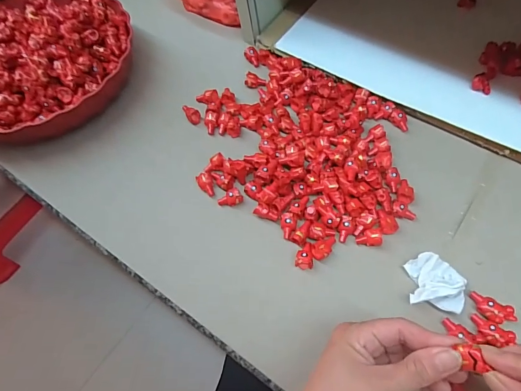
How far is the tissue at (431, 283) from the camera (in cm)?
32.1
